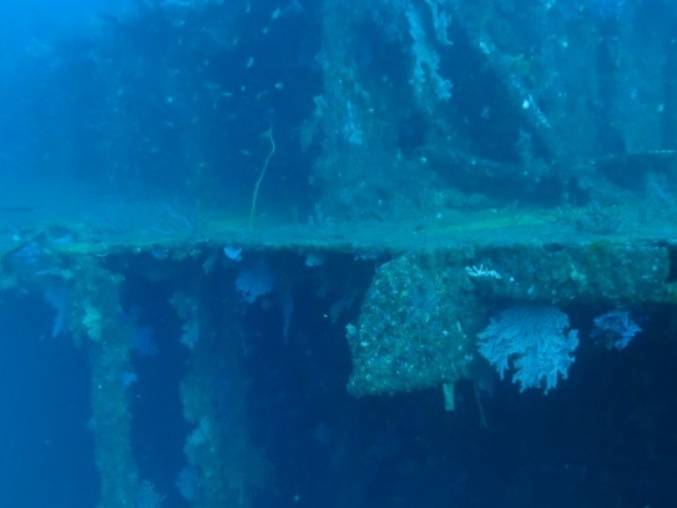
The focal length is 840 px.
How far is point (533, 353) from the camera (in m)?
2.627
